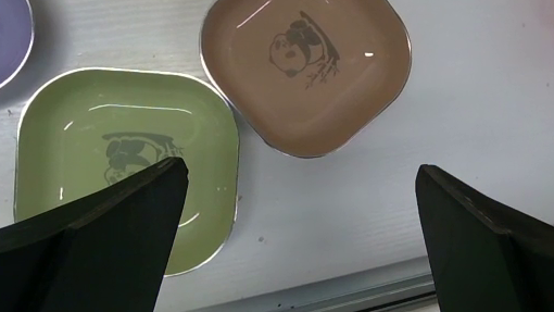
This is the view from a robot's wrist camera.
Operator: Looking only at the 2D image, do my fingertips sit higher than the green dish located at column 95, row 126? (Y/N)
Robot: N
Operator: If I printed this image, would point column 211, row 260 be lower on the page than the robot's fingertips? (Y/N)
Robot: Y
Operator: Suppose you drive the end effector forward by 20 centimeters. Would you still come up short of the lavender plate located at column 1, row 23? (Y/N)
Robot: N
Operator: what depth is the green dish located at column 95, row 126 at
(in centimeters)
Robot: 31.2
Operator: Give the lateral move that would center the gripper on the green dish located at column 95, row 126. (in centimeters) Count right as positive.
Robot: -15.7
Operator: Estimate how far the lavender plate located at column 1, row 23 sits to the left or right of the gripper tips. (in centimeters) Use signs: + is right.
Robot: -21.5
